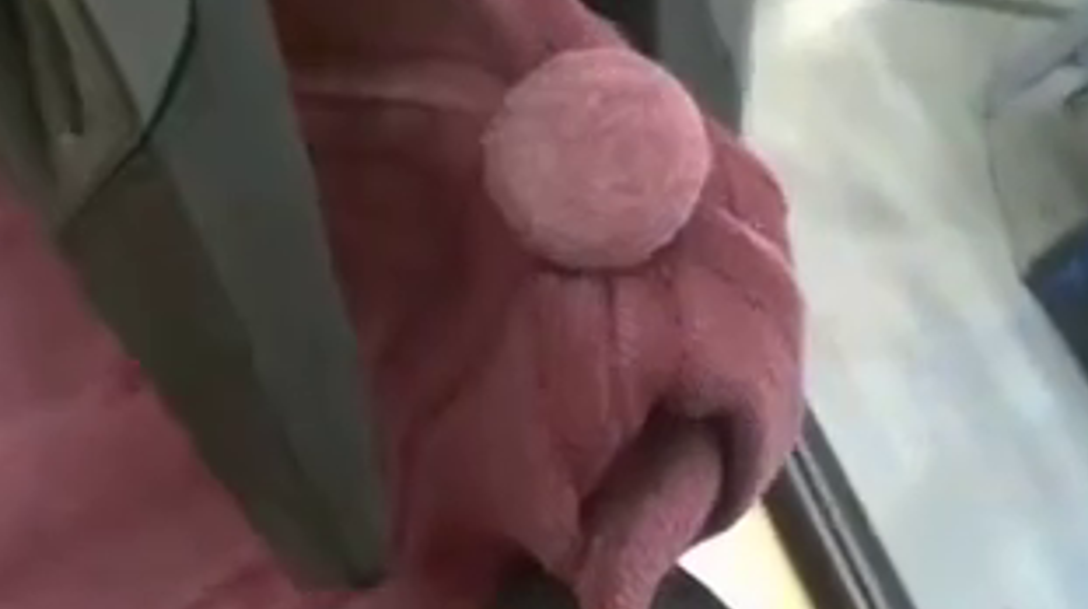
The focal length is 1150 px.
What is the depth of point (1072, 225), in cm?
282.6
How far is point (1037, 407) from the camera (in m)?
2.387
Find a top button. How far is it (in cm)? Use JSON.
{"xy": [589, 155], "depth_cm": 9.6}
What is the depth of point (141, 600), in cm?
12.0
